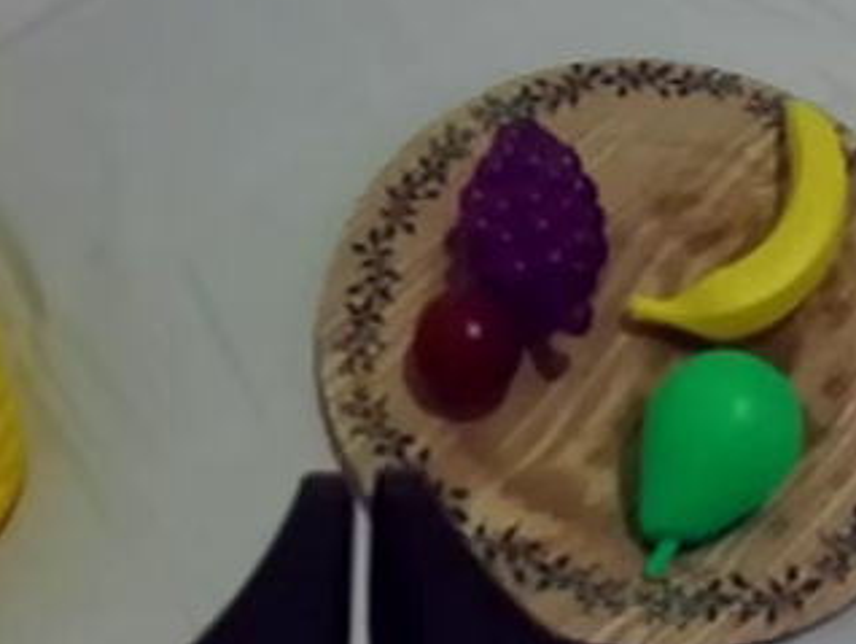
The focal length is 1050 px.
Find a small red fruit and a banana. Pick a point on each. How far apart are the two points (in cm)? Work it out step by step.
Small red fruit: at (464, 348), depth ≈ 45.4 cm
Banana: at (733, 303), depth ≈ 45.9 cm
Gap across the image ≈ 13.0 cm
Depth gap = 45.9 - 45.4 = 0.5 cm
Distance = √(gap across the image² + depth gap²) = √(13.0² + 0.5²) = 13.0 cm
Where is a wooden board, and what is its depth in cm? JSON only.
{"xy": [671, 127], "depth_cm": 54.9}
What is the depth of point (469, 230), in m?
0.483
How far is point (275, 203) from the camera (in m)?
0.574
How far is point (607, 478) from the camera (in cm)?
45.4
